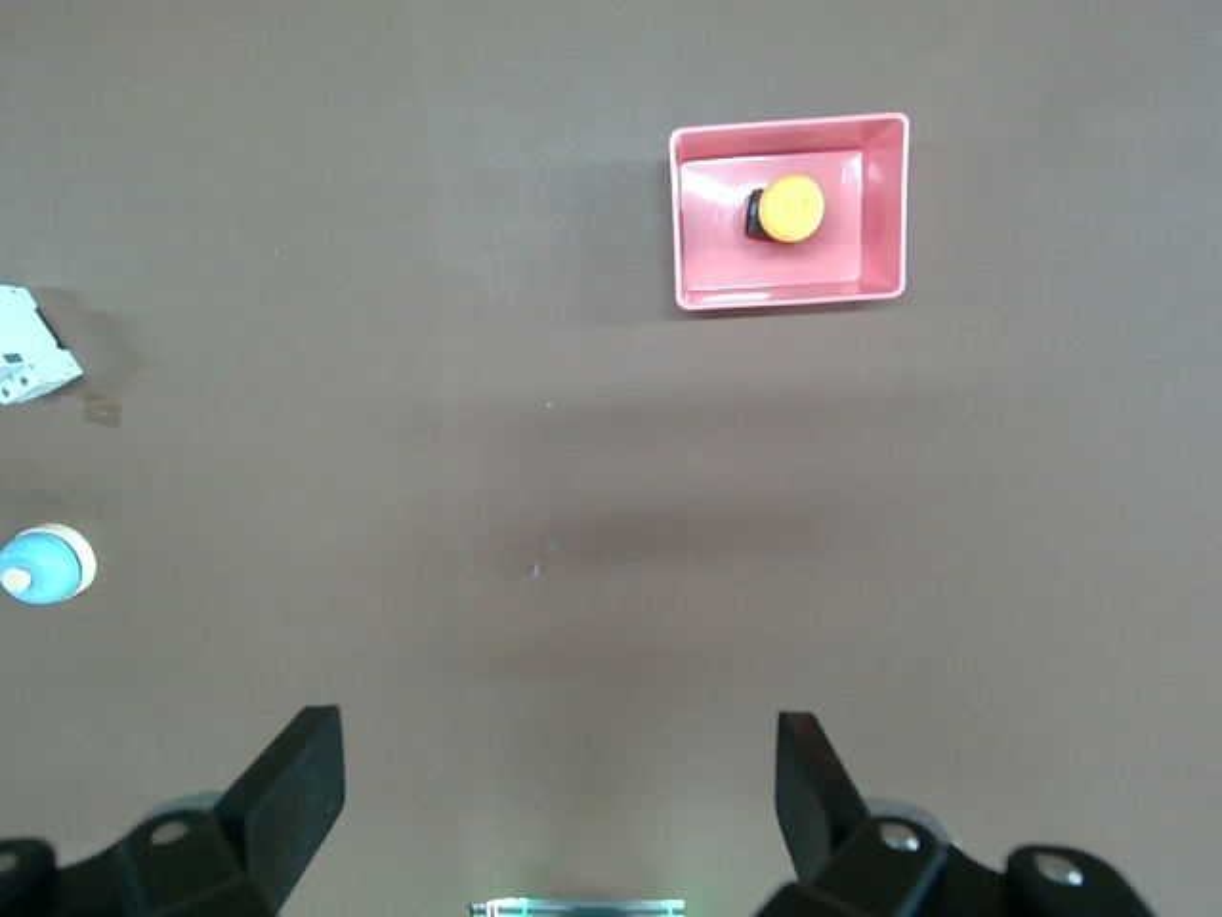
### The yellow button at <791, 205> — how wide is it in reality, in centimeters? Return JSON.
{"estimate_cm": 4}

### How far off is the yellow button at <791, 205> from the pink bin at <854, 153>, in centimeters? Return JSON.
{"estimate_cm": 11}

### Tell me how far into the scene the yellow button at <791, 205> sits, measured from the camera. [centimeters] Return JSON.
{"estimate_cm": 44}

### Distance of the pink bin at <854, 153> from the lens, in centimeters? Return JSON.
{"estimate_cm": 51}

